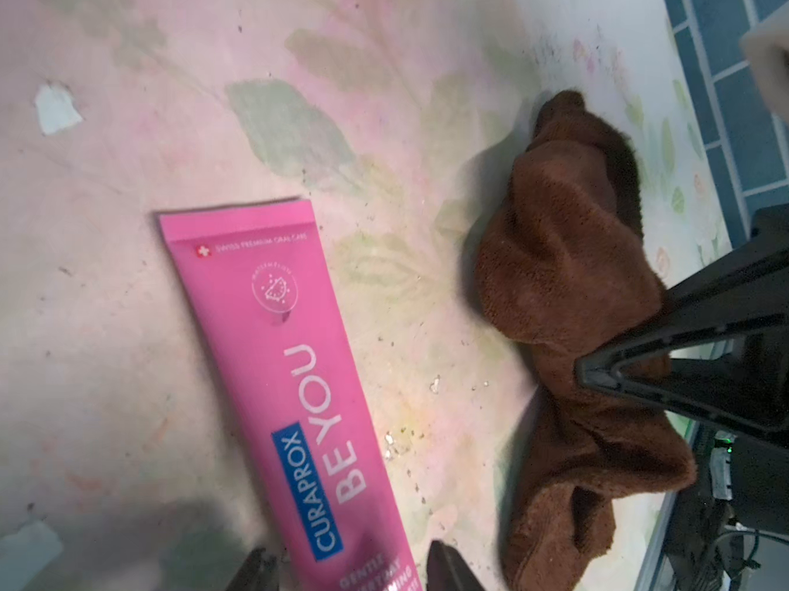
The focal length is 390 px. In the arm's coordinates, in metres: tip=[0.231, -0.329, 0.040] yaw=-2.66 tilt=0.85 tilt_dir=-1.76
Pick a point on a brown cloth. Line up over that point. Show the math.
Brown cloth: at (568, 285)
Going straight down, the gripper lands at: (345, 538)
Gap right in the picture ≈ 0.091 m
Gap up in the picture ≈ 0.070 m
Picture right, in the arm's axes = (cos(yaw), sin(yaw)) = (cos(-2.66), sin(-2.66)) = (-0.886, -0.463)
Picture up, in the arm's axes = (-sin(yaw), cos(yaw)) = (0.463, -0.886)
Move = gap right · picture right + gap up · picture up = 0.091 · (-0.886, -0.463) + 0.070 · (0.463, -0.886) = (-0.048, -0.104) m
New position = tip + move = (0.231, -0.329) + (-0.048, -0.104) = (0.183, -0.433) m
Length of the move = √((-0.048)² + (-0.104)²) = 0.115 m
Already lined up (within 0.02 m)? 0.115 ≥ 0.02, so no
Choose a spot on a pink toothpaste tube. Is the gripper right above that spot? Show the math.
Pink toothpaste tube: at (248, 256)
Going straight down, the gripper lands at: (345, 538)
Gap right in the picture ≈ -0.023 m
Gap up in the picture ≈ 0.068 m
Picture right, in the arm's axes = (cos(yaw), sin(yaw)) = (cos(-2.66), sin(-2.66)) = (-0.886, -0.463)
Picture up, in the arm's axes = (-sin(yaw), cos(yaw)) = (0.463, -0.886)
Move = gap right · picture right + gap up · picture up = -0.023 · (-0.886, -0.463) + 0.068 · (0.463, -0.886) = (0.052, -0.050) m
New position = tip + move = (0.231, -0.329) + (0.052, -0.050) = (0.283, -0.379) m
Length of the move = √(0.052² + (-0.050)²) = 0.072 m
Lined up (within 0.02 m)? 0.072 ≥ 0.02, so no
